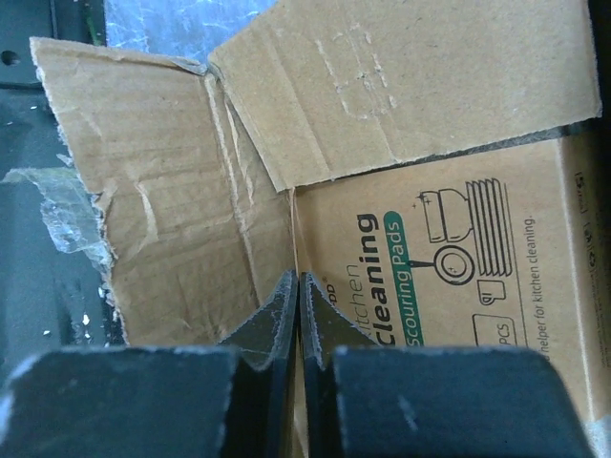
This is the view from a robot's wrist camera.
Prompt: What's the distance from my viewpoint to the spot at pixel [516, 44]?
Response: 9 cm

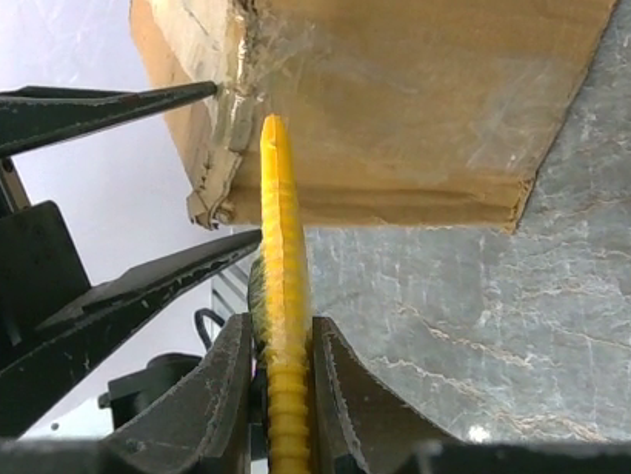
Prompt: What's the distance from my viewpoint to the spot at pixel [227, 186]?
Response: 20 cm

